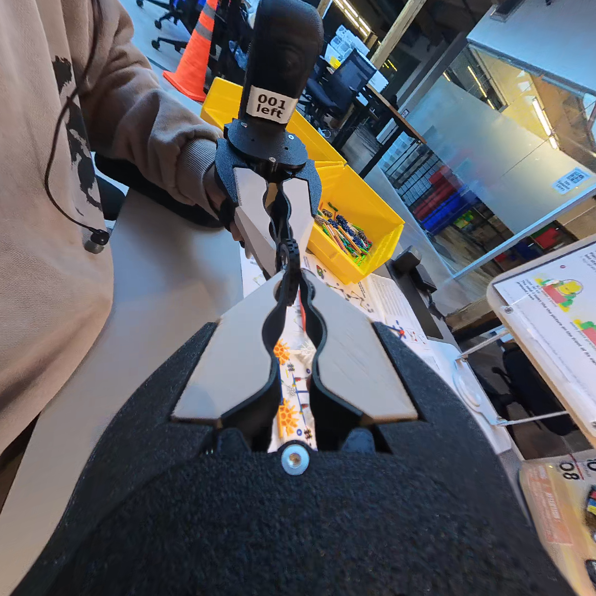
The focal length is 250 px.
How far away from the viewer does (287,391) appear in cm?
28.5

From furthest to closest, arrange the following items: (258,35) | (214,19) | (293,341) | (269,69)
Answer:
1. (214,19)
2. (293,341)
3. (269,69)
4. (258,35)

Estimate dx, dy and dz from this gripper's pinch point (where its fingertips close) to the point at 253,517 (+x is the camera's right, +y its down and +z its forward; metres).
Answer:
(-0.008, 0.053, -0.109)

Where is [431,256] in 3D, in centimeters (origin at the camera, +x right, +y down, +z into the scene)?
(212.9, -66.4, 397.5)

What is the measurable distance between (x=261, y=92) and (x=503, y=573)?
26.8 centimetres

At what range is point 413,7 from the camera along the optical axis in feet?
12.35

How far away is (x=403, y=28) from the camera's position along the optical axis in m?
3.96

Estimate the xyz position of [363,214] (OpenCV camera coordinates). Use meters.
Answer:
(0.174, -0.223, 0.670)

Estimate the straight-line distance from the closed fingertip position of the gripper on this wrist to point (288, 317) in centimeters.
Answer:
20.6

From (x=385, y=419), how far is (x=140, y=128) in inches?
14.34

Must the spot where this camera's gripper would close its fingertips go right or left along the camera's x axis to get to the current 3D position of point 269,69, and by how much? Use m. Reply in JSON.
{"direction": "left", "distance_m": 0.021}

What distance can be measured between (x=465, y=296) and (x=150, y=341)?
431.2 cm

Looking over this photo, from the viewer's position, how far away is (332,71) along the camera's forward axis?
341.1cm

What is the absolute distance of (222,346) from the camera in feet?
0.28

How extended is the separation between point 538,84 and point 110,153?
5936mm

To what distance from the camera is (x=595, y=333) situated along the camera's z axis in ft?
1.28

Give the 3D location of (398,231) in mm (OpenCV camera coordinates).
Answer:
(235, -156, 583)

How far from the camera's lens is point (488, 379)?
2402 millimetres

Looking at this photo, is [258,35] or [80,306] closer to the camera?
[258,35]

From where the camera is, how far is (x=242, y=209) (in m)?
0.18

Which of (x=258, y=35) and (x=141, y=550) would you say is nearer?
(x=141, y=550)

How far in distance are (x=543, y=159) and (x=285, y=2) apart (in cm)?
488.9

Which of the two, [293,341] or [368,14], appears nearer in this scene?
[293,341]

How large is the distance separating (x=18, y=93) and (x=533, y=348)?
0.64 m

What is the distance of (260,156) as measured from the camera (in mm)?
207

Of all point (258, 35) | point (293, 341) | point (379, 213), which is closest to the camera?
point (258, 35)

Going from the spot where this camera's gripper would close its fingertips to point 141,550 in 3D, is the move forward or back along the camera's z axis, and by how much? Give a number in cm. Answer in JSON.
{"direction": "back", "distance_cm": 11.2}
